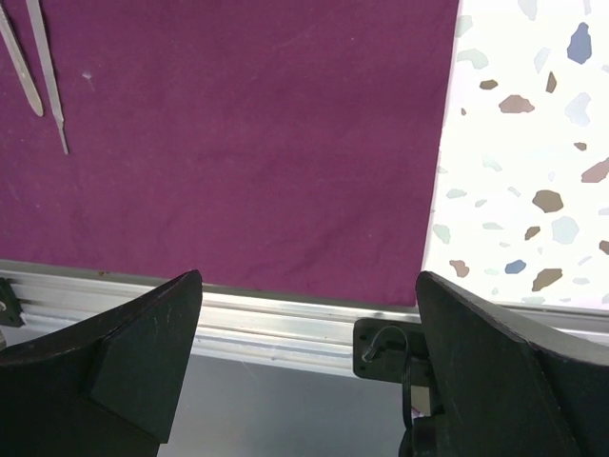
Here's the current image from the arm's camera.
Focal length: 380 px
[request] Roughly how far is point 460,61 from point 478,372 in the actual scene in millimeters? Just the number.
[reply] 205
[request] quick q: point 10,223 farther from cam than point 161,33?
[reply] yes
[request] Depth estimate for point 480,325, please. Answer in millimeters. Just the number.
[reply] 94
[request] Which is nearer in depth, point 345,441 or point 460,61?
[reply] point 460,61
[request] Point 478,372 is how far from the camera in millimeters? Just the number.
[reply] 95
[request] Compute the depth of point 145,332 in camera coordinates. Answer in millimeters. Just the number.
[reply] 98
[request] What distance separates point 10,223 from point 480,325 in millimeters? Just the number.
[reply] 463
